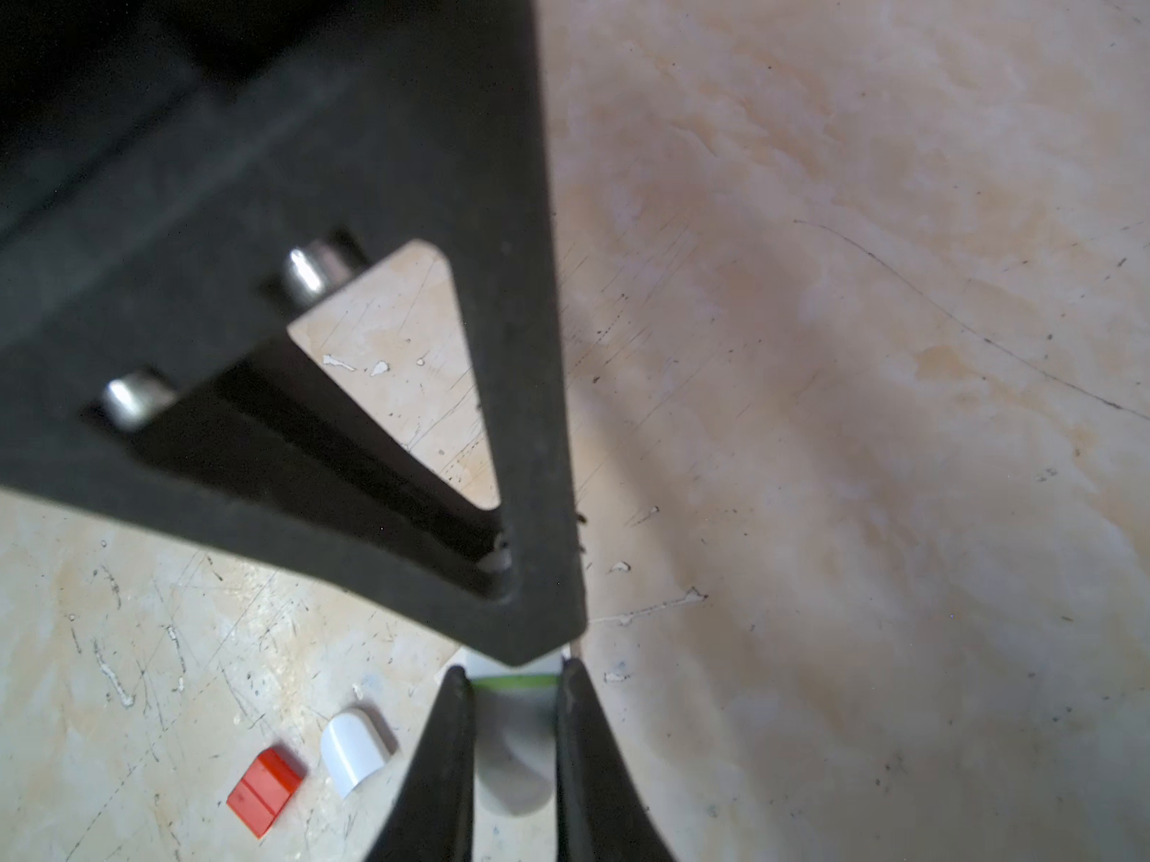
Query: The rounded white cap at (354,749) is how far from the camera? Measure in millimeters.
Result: 158 mm.
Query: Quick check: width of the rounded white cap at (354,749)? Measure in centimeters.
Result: 1.9 cm.
